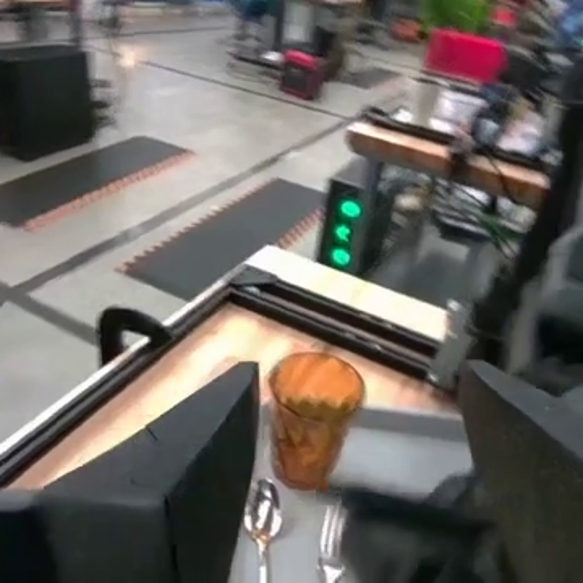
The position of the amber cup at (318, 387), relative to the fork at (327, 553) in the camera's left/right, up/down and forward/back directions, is 0.9 cm to the left, 14.8 cm up and 1.8 cm forward.
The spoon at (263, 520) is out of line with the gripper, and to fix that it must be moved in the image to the right.
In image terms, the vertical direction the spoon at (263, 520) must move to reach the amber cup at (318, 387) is up.
